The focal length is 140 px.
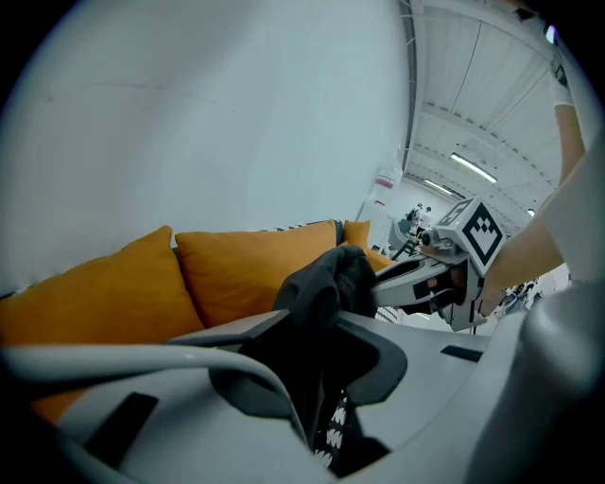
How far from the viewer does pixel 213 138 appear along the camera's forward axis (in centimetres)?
21.3

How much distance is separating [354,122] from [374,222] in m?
1.042

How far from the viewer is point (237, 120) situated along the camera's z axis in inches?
8.96

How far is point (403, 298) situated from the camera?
0.137m

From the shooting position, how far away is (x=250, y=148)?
29.0 centimetres

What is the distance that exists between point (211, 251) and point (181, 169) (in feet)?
0.546

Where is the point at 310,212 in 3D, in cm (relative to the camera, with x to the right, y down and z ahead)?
(3.4, -14.0, 66.5)

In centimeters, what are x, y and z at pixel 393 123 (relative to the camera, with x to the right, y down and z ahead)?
(96.1, -126.2, 110.2)

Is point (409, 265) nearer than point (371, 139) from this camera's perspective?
Yes

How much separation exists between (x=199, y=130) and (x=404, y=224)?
433.3 centimetres

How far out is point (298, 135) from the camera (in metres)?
0.377

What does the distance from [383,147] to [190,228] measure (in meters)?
1.677

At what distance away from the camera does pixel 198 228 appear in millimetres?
280

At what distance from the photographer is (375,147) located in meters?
0.993

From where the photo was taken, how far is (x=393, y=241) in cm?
137.9

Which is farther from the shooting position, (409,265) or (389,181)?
(389,181)

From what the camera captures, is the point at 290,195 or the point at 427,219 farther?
the point at 427,219
